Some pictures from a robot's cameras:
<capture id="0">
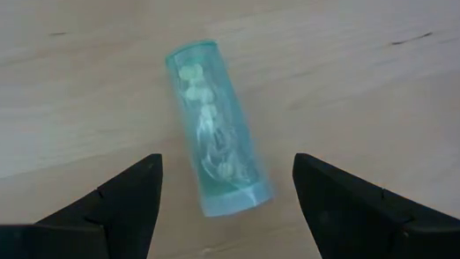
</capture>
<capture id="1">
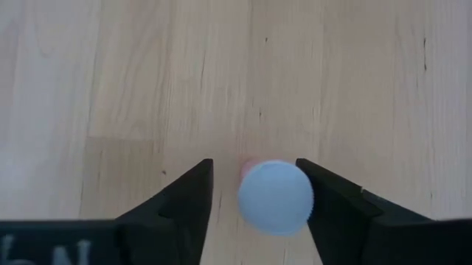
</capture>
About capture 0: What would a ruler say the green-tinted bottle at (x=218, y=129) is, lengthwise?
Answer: roughly 2.8 inches
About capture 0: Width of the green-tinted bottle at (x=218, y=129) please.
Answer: roughly 1.0 inches
